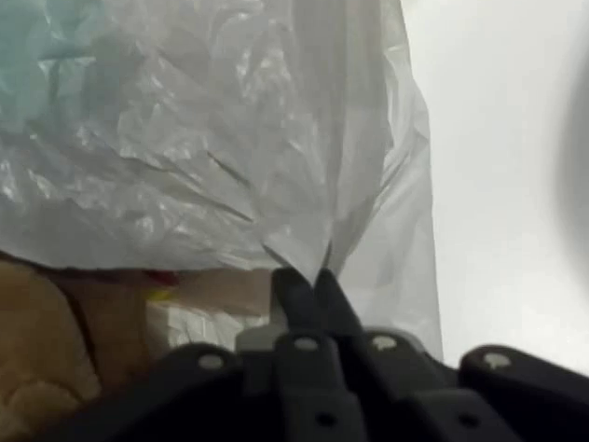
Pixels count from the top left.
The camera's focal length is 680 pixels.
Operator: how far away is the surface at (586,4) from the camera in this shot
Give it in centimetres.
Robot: Approximately 27.6 centimetres
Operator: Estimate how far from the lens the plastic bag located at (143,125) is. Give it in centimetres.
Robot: Approximately 16.5 centimetres
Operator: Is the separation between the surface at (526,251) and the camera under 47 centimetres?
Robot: Yes
